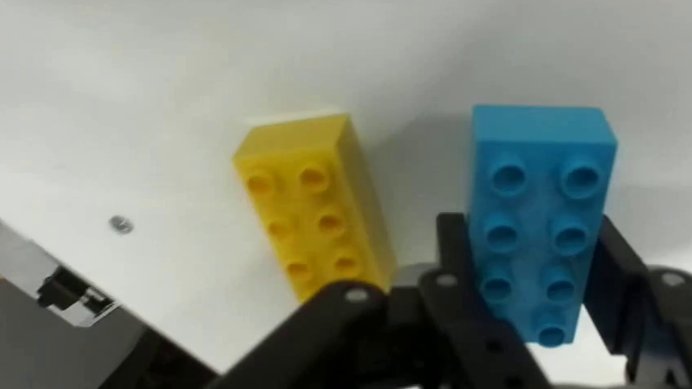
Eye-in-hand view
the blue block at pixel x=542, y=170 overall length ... 63 mm
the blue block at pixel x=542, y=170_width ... 32 mm
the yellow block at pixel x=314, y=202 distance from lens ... 166 mm
